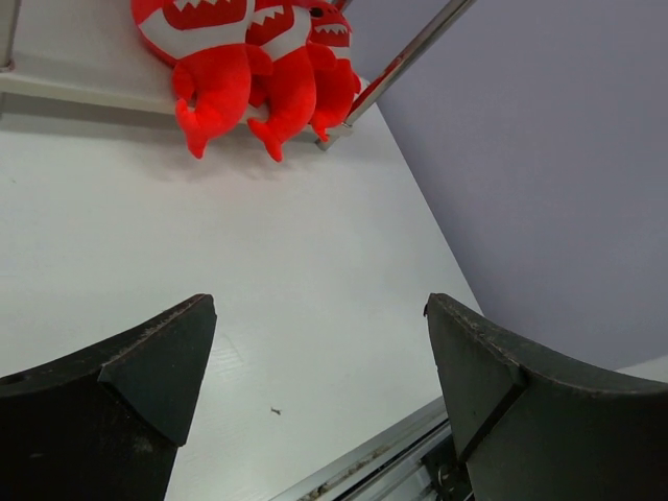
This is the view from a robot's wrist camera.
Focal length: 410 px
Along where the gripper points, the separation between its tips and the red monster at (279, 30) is 0.433 meters.
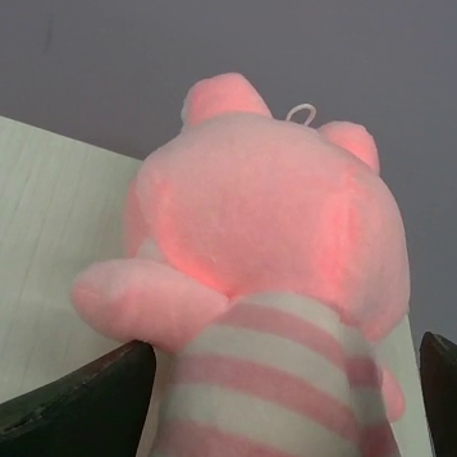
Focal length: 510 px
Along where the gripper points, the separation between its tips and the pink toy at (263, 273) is 0.006 meters.
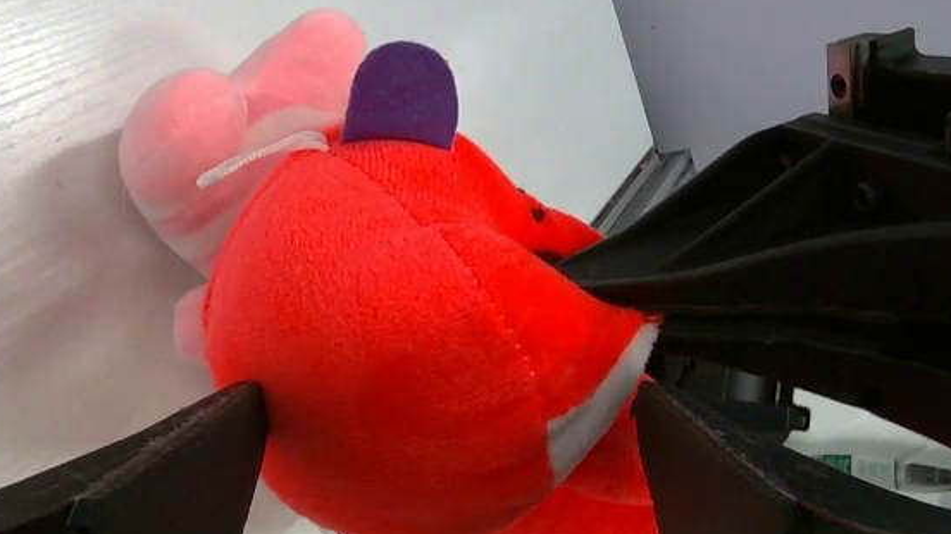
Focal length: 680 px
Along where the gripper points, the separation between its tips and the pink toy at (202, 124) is 0.093 meters.
